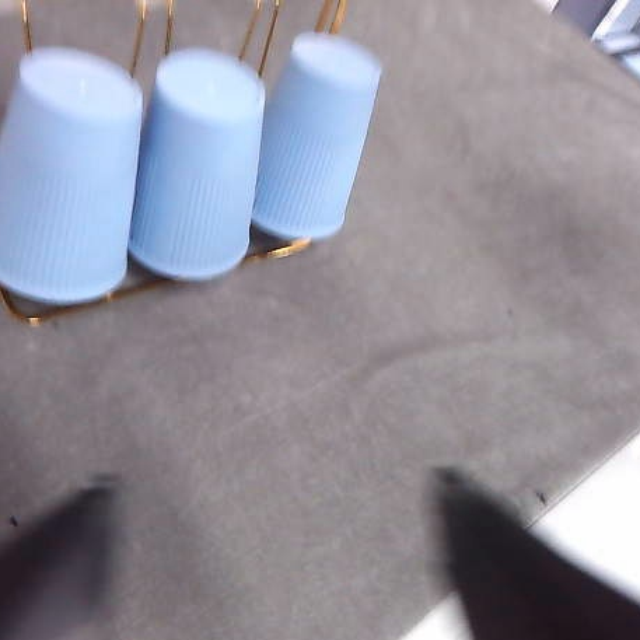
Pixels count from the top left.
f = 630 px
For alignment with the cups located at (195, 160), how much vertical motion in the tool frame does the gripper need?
4.1 centimetres up
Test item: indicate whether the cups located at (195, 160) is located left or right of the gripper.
left
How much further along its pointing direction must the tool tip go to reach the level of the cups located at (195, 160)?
roughly 23.7 centimetres
